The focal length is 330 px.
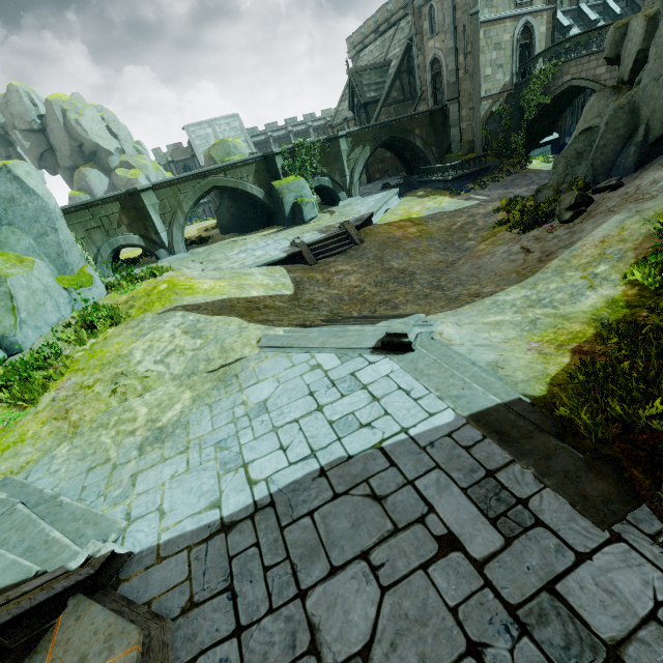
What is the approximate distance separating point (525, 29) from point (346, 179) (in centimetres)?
1752

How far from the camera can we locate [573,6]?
2867cm

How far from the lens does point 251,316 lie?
10.8m

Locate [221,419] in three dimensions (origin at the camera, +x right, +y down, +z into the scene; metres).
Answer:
(-2.20, 1.75, 6.62)

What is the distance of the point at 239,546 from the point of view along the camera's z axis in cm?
426

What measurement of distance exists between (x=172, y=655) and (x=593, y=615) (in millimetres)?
4078

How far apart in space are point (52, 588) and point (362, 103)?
38.9 meters

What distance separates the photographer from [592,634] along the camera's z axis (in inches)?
112

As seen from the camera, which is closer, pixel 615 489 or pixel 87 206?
pixel 615 489

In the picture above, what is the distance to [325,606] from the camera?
11.4ft

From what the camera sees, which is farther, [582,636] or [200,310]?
[200,310]

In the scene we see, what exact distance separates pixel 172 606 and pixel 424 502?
320 centimetres

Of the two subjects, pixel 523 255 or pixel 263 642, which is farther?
pixel 523 255

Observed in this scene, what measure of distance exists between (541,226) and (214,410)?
42.8 feet

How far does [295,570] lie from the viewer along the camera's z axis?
386 centimetres

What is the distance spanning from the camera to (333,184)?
26.2 meters

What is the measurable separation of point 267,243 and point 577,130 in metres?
16.4

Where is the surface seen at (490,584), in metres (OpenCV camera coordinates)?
(1.58, 2.52, 3.30)

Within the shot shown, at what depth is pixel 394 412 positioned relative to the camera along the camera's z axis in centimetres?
563

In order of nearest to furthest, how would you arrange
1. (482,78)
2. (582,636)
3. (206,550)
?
1. (582,636)
2. (206,550)
3. (482,78)

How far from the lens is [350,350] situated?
7.63 metres

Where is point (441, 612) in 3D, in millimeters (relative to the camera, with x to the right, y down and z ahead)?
(1068, 2723, 3209)

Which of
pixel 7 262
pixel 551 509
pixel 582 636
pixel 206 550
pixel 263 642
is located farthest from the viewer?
pixel 7 262
